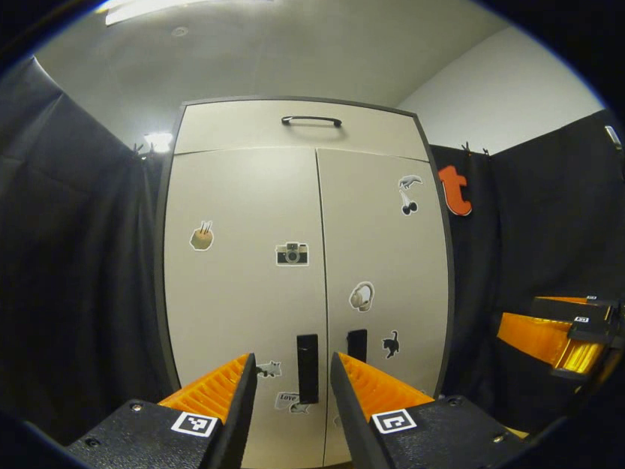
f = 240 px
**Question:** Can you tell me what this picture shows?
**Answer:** A gripper with orange fingers faces a pale cabinet decorated with stickers, with black curtains on both sides.

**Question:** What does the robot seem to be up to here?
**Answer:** Reaching to open a cabinet

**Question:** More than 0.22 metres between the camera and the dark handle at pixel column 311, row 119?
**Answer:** yes

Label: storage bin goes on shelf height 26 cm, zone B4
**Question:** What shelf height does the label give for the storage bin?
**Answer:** The label gives a shelf height of 26 cm.

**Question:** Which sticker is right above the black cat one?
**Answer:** The sticker of a pair of headphones or something similarly round and pale is above the black cat.

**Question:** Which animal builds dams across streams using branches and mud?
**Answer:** The beaver

